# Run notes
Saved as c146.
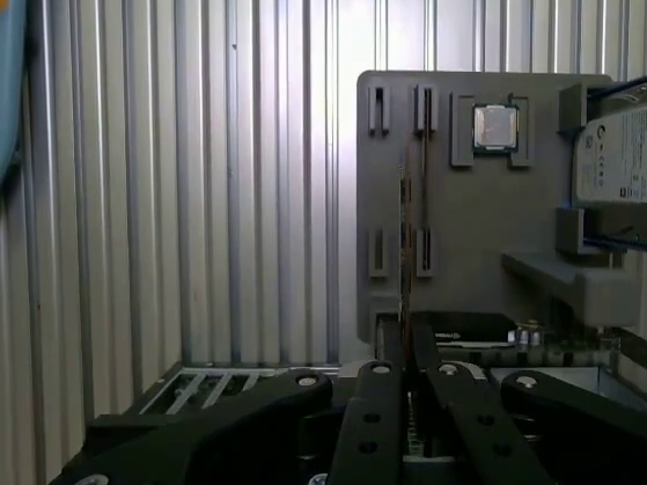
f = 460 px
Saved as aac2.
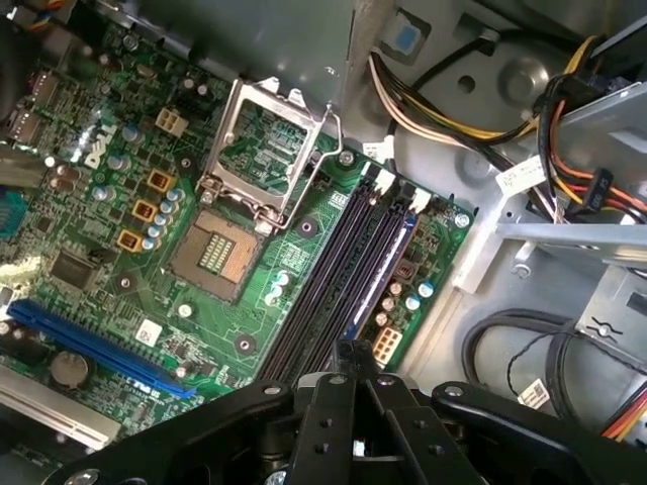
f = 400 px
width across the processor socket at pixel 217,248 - 4.1 cm.
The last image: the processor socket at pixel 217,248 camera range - 22.1 cm.
